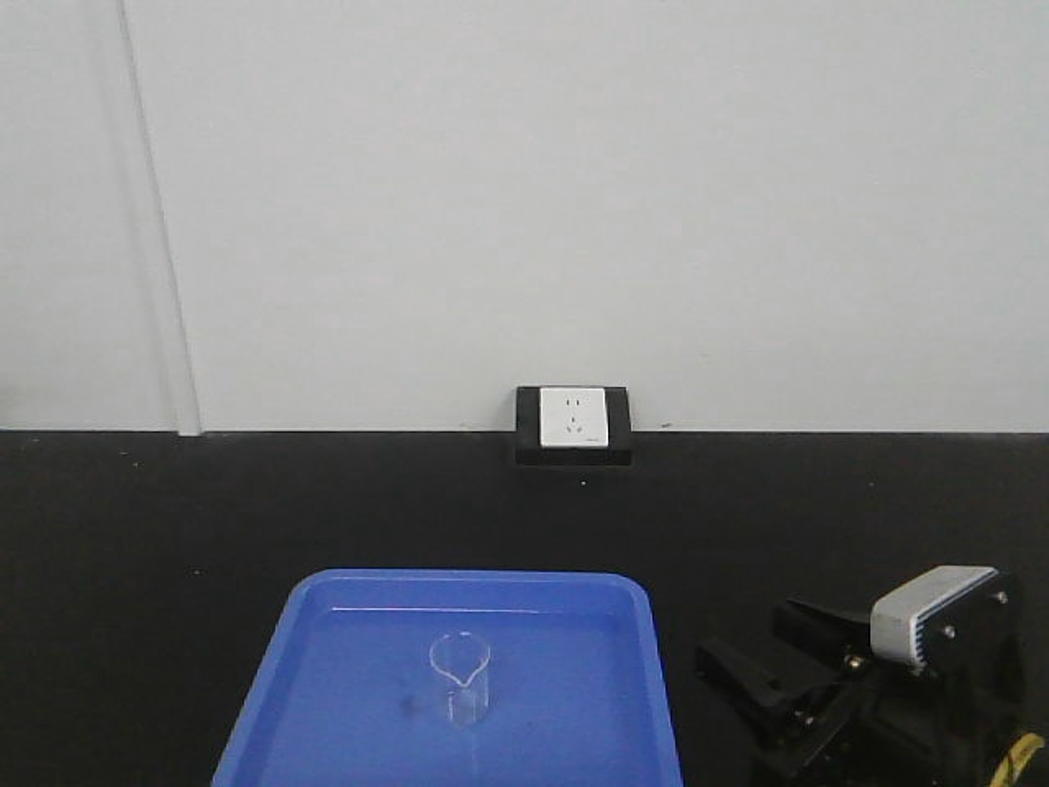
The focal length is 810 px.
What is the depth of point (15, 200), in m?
0.96
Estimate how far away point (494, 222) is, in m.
0.98
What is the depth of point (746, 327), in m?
1.03
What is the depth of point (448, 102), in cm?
92.0
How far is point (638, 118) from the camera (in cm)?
92.8
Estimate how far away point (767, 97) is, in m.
0.92
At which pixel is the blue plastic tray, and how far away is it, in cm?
(354, 656), 72.5 cm
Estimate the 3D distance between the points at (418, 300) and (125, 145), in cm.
37.9
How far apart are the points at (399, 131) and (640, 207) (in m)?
0.30
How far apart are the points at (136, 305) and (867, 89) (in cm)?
91.2
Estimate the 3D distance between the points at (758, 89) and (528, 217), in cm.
29.6
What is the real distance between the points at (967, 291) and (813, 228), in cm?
21.5
